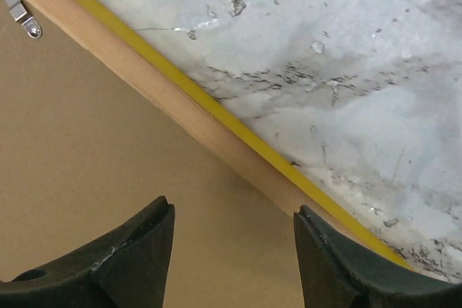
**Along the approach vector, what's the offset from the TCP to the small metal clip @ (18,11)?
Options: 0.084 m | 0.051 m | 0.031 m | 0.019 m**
0.084 m

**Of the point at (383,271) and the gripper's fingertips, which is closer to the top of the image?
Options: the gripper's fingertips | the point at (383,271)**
the gripper's fingertips

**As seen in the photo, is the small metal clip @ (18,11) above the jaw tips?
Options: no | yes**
yes

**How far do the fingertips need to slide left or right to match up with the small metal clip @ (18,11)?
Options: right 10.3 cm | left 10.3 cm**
left 10.3 cm

